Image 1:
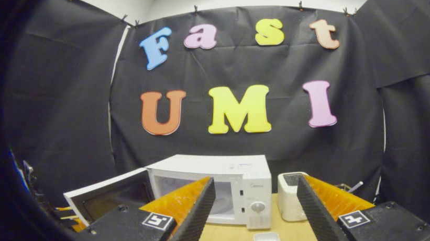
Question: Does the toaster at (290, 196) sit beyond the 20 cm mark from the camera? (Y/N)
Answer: Y

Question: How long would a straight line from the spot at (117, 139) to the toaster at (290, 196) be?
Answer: Approximately 111.5 cm

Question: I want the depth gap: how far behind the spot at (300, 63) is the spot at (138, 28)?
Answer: Approximately 26.7 cm

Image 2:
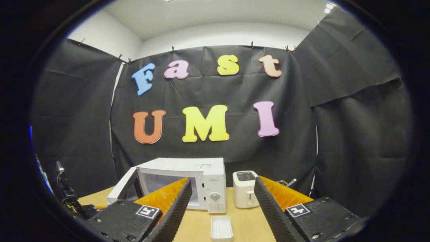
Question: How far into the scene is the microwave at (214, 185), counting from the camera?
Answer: Approximately 42.3 cm

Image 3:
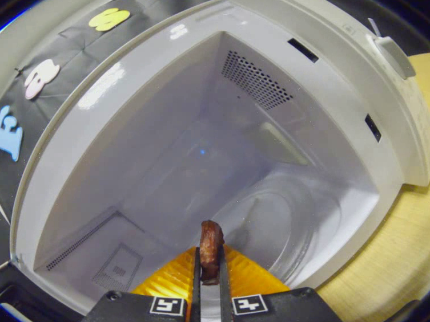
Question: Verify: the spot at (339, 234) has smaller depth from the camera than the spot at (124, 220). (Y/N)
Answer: Y

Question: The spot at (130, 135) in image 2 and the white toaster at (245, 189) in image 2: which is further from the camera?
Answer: The spot at (130, 135) in image 2

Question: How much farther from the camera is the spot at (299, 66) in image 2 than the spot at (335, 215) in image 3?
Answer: 80.9 cm

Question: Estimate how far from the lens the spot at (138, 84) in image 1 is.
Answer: Approximately 107.0 cm

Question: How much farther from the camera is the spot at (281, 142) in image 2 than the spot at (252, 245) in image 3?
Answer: 67.7 cm

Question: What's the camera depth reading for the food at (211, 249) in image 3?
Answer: Approximately 12.0 cm

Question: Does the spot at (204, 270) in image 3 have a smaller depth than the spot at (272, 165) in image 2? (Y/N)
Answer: Y

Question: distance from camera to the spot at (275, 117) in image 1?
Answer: Approximately 88.8 cm

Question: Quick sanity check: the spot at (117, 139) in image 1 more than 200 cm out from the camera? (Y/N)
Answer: N

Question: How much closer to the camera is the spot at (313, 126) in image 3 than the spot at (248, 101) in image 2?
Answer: 86.2 cm

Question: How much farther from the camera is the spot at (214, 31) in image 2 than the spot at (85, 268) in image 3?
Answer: 114.5 cm

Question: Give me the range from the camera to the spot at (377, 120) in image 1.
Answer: Approximately 66.1 cm

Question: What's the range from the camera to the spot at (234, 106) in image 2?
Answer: Approximately 98.6 cm

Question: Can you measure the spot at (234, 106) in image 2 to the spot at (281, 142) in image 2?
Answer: Approximately 48.5 cm

